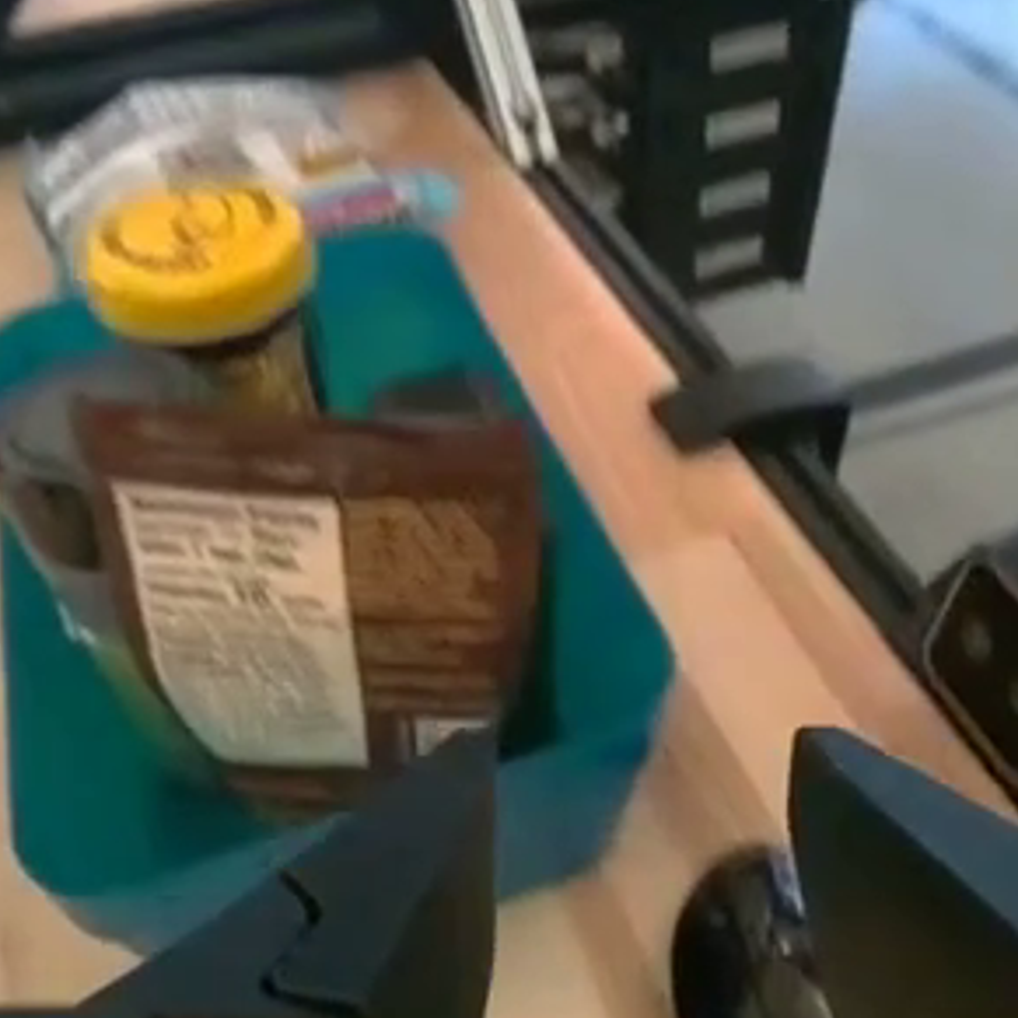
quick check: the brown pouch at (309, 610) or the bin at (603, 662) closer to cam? The brown pouch
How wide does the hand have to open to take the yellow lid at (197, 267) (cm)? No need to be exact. 5cm
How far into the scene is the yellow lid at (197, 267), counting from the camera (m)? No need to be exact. 0.24m
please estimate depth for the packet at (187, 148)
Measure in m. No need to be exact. 0.40m
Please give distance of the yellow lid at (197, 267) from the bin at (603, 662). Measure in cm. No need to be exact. 12cm
